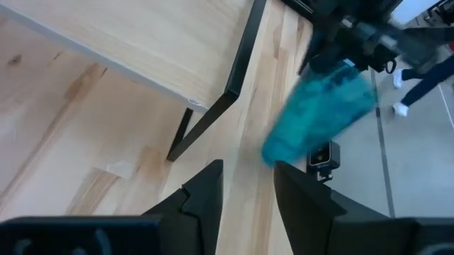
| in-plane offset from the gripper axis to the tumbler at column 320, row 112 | Right: 10 cm, down: 2 cm. |
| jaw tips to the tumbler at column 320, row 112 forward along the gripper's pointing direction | 17 cm. |
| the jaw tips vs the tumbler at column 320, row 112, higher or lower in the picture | Lower. |
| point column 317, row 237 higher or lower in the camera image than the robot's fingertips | Lower. |
